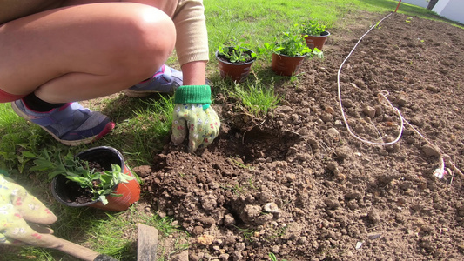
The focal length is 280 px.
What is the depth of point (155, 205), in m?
0.623
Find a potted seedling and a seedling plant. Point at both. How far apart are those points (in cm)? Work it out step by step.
Potted seedling: at (91, 179), depth ≈ 53.0 cm
Seedling plant: at (84, 174), depth ≈ 53.2 cm
Gap in the image plane ≈ 1.9 cm
Depth gap = 53.2 - 53.0 = 0.2 cm
Straight-line distance = √(gap in the image plane² + depth gap²) = √(1.9² + 0.2²) = 1.9 cm
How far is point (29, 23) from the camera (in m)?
0.492
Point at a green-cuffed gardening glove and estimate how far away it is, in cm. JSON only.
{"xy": [194, 117], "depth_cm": 64.6}
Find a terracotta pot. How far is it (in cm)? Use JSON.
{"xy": [106, 163], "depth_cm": 60.2}
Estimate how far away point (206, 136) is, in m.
0.679
